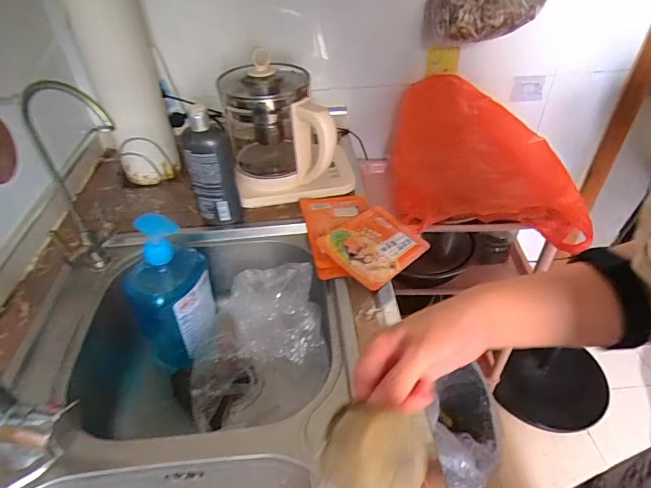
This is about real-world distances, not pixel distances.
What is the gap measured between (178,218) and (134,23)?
35.3 cm

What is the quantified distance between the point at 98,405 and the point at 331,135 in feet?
1.765

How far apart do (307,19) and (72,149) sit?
24.55 inches

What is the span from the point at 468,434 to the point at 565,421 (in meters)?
0.792

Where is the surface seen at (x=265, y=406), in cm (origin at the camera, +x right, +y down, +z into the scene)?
(-8.9, 23.9, 61.6)

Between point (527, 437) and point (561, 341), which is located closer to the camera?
point (561, 341)

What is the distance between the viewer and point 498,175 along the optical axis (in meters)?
0.846

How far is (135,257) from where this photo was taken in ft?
2.255

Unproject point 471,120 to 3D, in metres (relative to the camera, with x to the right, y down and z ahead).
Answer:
(0.307, -0.260, 0.882)

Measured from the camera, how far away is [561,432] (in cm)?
119.7

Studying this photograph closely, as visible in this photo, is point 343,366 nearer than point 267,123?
Yes

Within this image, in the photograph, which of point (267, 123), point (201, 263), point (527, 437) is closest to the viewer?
point (201, 263)

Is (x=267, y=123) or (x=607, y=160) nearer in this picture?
(x=267, y=123)

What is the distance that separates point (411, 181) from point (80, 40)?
0.627 meters

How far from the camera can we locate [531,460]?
1175 mm

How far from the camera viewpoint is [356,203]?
74.3cm

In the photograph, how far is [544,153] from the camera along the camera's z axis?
0.856 m

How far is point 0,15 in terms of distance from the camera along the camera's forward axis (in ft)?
2.244

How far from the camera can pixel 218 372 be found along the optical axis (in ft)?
2.163

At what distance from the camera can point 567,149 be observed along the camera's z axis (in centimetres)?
107.5

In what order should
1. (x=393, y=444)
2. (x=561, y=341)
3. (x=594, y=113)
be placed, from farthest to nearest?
(x=594, y=113)
(x=561, y=341)
(x=393, y=444)

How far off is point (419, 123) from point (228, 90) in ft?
1.284

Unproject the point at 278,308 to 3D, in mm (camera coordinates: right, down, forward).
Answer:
(-70, 96, 621)
